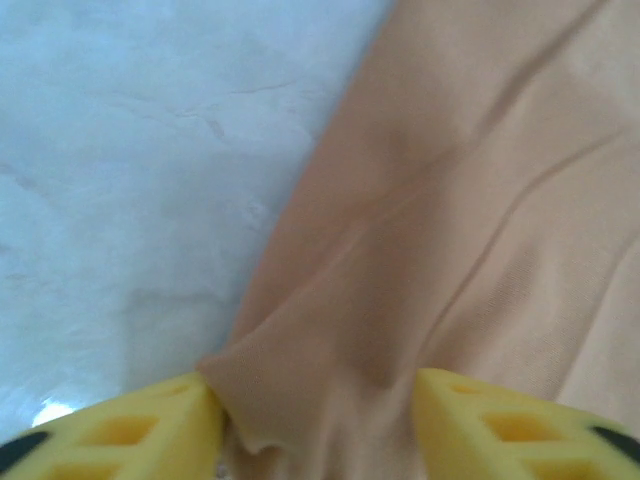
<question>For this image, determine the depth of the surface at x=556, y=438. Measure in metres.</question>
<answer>Roughly 0.061 metres from the viewpoint.</answer>
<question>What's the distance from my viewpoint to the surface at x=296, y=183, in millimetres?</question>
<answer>That's 94 millimetres.</answer>
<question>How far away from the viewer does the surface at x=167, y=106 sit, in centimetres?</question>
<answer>8.6 centimetres or so.</answer>
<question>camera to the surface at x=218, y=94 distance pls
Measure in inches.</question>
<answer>Approximately 3.5 inches.</answer>
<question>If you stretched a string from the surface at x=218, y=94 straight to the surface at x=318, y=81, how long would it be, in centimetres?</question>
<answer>2.3 centimetres or so.</answer>
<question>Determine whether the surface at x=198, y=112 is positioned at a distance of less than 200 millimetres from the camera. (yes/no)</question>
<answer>Yes.</answer>
